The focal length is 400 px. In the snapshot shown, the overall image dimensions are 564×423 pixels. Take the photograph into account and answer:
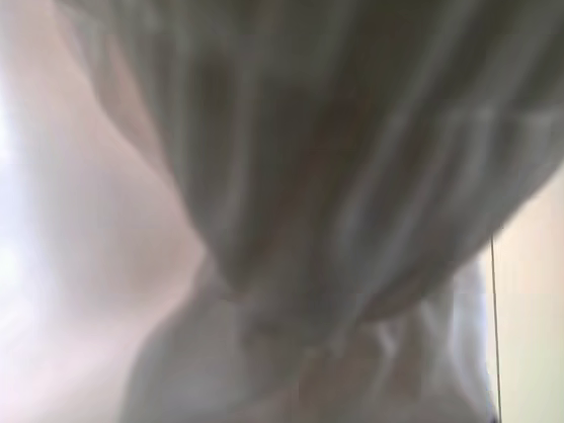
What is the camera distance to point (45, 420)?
115 mm

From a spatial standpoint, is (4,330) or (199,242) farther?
(199,242)

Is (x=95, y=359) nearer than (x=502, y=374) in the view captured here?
Yes

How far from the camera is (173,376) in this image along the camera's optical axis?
0.140 m

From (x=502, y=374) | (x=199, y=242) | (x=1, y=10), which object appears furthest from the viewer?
(x=502, y=374)

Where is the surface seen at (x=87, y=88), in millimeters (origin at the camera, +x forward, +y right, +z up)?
(117, -57, 36)

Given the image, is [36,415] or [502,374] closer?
[36,415]

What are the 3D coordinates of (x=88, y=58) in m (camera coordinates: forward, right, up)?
(0.137, -0.066, 0.053)

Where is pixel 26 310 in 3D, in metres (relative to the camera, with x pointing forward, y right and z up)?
(0.110, -0.070, -0.027)

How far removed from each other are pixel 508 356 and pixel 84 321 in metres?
0.281

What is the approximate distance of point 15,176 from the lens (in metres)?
0.104

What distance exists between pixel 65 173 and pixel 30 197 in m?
0.011

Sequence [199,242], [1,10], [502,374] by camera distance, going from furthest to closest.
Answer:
1. [502,374]
2. [199,242]
3. [1,10]

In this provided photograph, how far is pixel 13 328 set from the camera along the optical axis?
109 millimetres

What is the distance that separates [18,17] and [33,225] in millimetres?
55

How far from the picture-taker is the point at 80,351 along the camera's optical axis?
0.119 meters

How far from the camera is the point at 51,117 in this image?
0.110 meters

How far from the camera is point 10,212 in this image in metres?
0.104

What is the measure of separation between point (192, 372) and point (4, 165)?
3.50 inches

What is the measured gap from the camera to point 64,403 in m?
0.117

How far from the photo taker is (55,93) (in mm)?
112

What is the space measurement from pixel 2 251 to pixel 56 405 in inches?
1.89

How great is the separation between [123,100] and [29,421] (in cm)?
10.7
